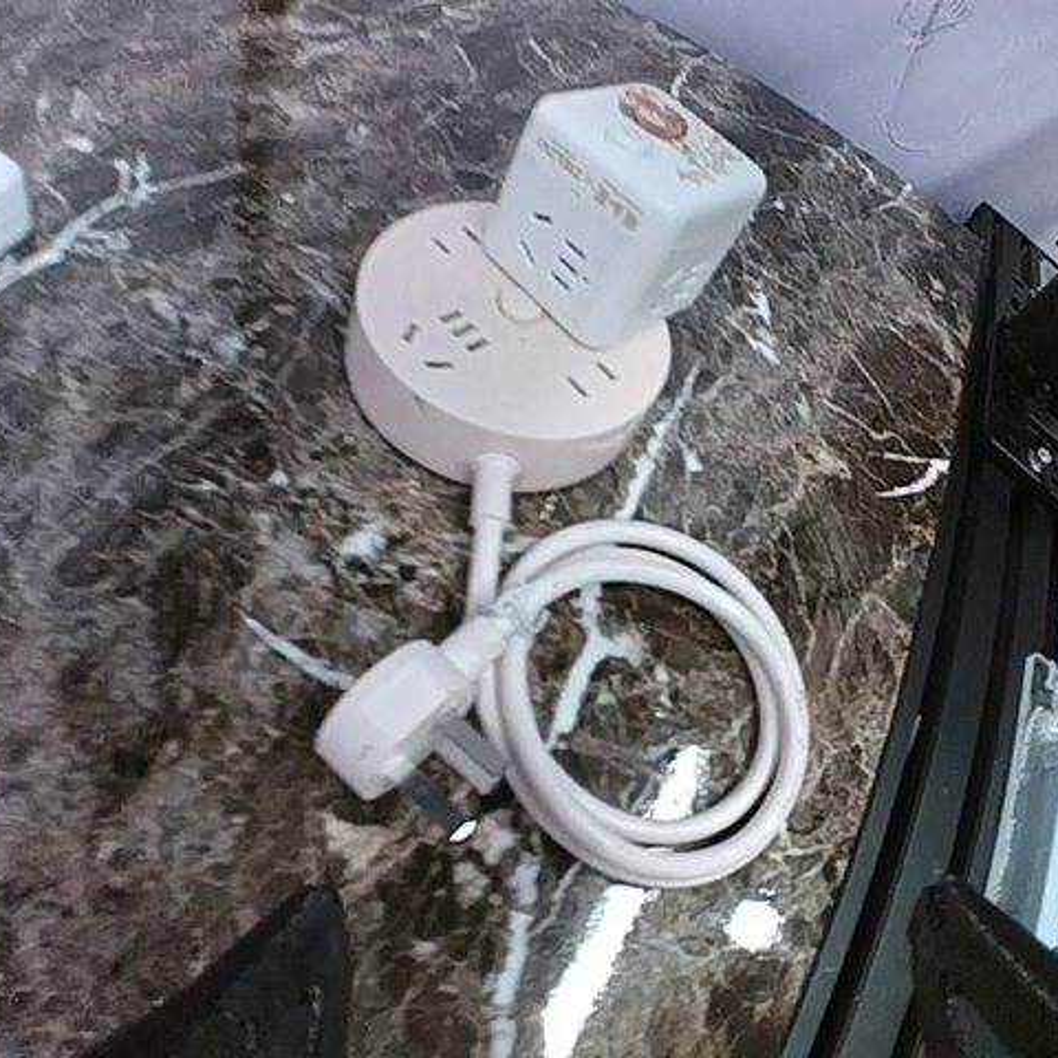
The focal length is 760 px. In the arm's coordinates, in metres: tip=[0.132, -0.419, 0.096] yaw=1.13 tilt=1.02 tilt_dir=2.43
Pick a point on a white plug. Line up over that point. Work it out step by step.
White plug: at (629, 199)
Going straight down, the gripper lands at: (491, 936)
Gap right in the picture: about 0.001 m
Gap up in the picture: about 0.164 m
Picture right, in the arm's axes = (cos(yaw), sin(yaw)) = (cos(1.13), sin(1.13)) = (0.427, 0.904)
Picture up, in the arm's axes = (-sin(yaw), cos(yaw)) = (-0.904, 0.427)
Move = gap right * picture right + gap up * picture up = 0.001 * (0.427, 0.904) + 0.164 * (-0.904, 0.427) = (-0.148, 0.071) m
New position = tip + move = (0.132, -0.419) + (-0.148, 0.071) = (-0.016, -0.348) m
Distance to move = sqrt((-0.148)^2 + 0.071^2) = 0.164 m
Lined up to begin with (within 0.02 m)? 0.164 >= 0.02, so no
